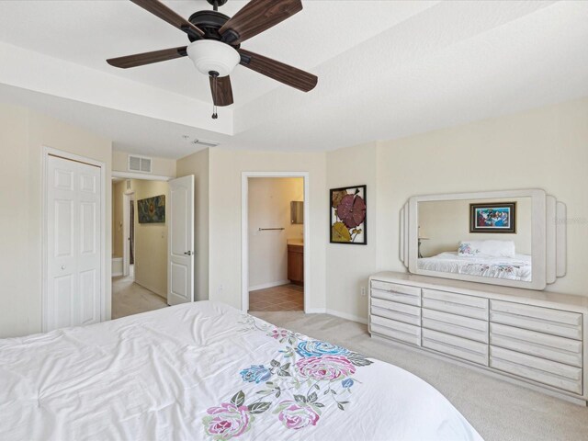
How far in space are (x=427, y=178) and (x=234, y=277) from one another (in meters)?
2.74

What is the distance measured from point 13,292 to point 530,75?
4317 millimetres

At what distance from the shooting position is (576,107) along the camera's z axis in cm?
248

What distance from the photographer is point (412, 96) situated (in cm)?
237

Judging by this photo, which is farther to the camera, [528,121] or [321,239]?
[321,239]

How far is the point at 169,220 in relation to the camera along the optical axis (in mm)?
4746

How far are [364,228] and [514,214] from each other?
1.56 m

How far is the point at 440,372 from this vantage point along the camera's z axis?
2635mm

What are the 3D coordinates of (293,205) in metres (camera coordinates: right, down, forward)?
(-0.01, -0.32, 6.39)

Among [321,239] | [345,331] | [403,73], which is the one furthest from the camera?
[321,239]

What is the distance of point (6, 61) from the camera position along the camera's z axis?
213cm

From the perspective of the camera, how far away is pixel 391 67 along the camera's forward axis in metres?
1.99

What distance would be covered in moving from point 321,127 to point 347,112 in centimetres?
45

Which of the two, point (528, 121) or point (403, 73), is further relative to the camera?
point (528, 121)

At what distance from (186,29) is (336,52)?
3.93ft

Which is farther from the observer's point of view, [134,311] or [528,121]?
[134,311]

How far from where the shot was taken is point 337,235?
415cm

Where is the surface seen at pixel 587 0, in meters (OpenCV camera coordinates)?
(1.34, -1.01, 1.39)

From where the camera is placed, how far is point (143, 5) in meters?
1.22

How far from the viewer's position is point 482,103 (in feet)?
8.31

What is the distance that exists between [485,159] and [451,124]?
483 millimetres

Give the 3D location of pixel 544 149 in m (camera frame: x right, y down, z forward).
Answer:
(2.16, -0.61, 2.63)

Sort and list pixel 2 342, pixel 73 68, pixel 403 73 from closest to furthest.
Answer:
1. pixel 2 342
2. pixel 403 73
3. pixel 73 68
